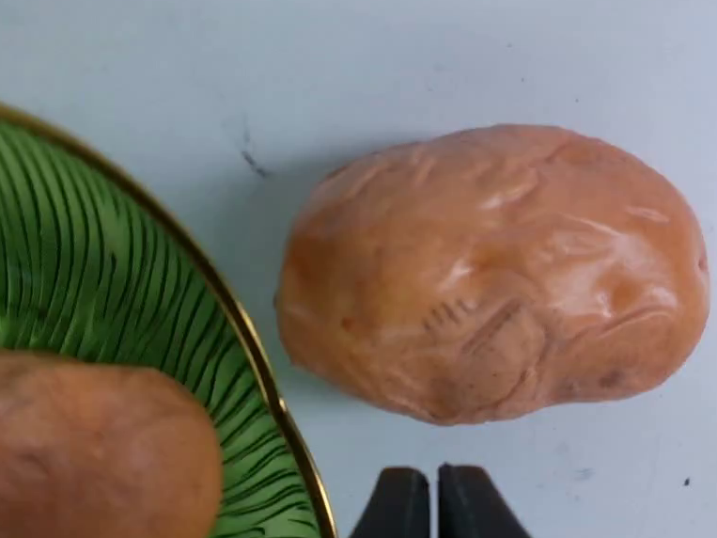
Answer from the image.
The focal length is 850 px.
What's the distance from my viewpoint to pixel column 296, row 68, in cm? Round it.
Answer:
Maybe 22 cm.
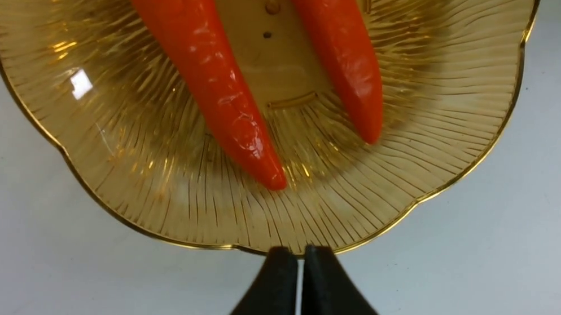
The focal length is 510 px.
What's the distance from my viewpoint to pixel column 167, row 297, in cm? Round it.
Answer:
Maybe 29 cm.
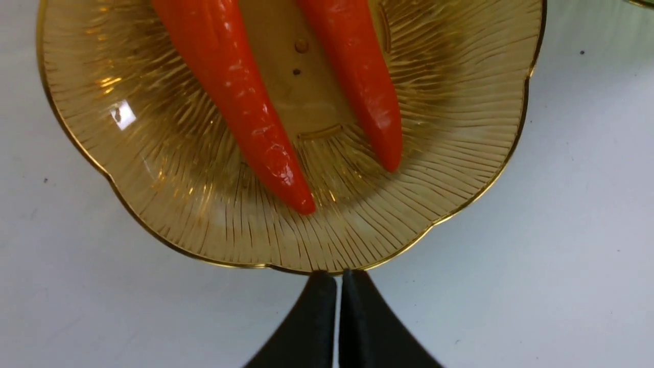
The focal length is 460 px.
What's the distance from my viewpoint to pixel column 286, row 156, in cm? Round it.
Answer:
Maybe 25 cm.
